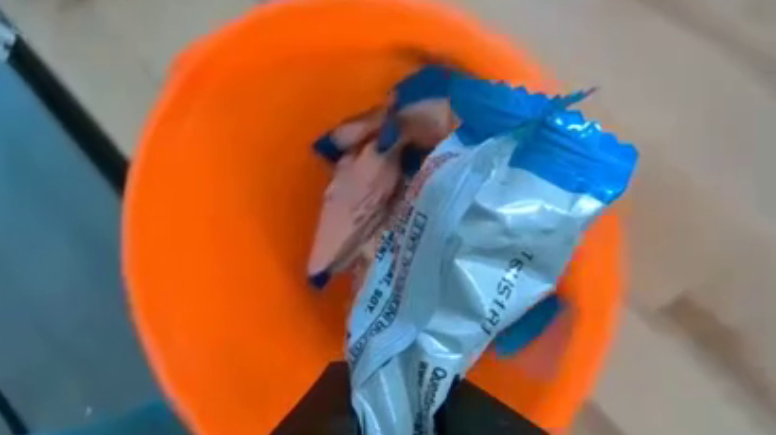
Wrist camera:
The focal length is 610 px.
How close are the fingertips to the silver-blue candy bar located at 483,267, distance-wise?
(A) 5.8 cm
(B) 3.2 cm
B
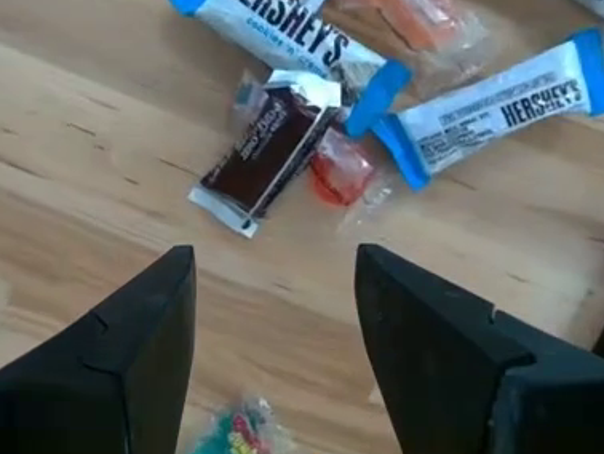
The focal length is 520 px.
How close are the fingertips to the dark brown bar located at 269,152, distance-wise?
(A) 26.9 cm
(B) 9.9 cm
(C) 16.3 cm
B
